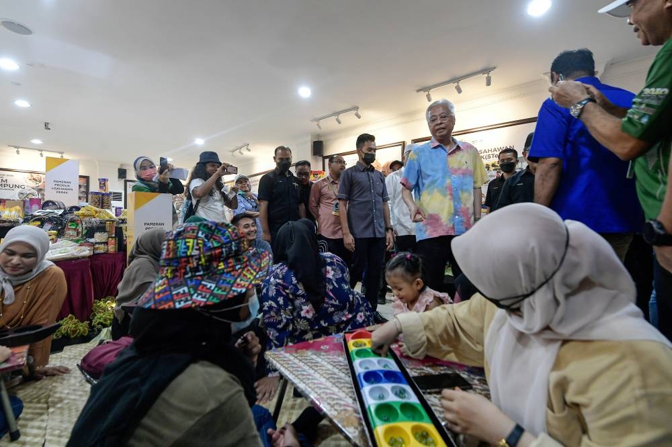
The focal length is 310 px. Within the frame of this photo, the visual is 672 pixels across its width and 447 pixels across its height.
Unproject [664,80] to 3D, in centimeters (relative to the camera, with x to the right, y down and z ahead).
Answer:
(88, -38, 83)

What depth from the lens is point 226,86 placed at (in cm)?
462

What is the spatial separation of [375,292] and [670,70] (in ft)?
7.52

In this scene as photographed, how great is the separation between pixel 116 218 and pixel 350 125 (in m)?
4.50

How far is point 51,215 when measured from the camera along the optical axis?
11.2ft

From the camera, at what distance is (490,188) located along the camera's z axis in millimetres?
3680

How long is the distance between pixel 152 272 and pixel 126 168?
33.9ft

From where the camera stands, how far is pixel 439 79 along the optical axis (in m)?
4.40

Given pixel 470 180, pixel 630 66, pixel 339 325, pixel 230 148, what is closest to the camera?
pixel 339 325

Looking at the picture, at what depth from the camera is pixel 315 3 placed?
2869 millimetres

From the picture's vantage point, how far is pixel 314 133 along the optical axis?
7.06 meters

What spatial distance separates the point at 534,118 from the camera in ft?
14.3

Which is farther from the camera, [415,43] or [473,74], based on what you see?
[473,74]

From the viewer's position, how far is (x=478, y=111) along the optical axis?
4922 millimetres

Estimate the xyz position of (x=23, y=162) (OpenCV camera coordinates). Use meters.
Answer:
(-8.97, -1.77, 8.95)

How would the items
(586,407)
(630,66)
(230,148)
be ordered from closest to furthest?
(586,407) < (630,66) < (230,148)

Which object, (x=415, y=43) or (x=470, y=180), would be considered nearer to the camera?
(x=470, y=180)

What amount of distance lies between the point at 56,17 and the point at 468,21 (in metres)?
4.05

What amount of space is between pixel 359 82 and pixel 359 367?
441 cm

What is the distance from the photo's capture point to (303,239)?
5.87 feet

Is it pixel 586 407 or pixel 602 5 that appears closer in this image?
pixel 586 407

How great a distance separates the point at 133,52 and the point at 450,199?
13.1 ft

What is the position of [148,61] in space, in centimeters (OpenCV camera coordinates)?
(-232, -201, 385)
